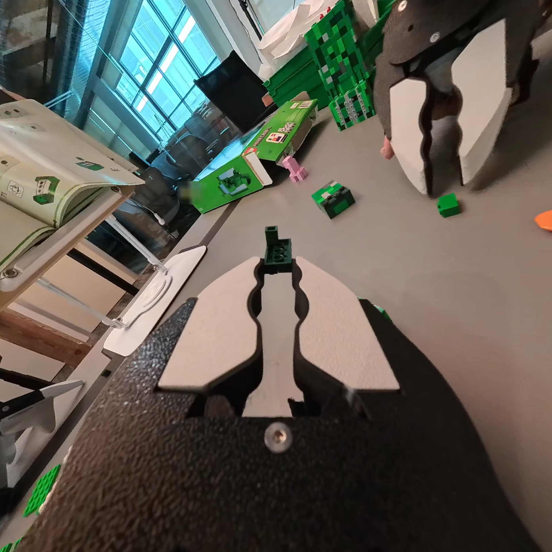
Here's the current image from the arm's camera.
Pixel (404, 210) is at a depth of 20.4 cm.
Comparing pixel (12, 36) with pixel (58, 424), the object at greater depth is pixel (12, 36).
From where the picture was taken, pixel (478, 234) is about 15.0 cm away.
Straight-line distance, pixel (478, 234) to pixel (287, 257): 12.7 cm.
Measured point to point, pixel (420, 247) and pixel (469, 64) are 12.2 cm apart.
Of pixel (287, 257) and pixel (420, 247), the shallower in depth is pixel (287, 257).
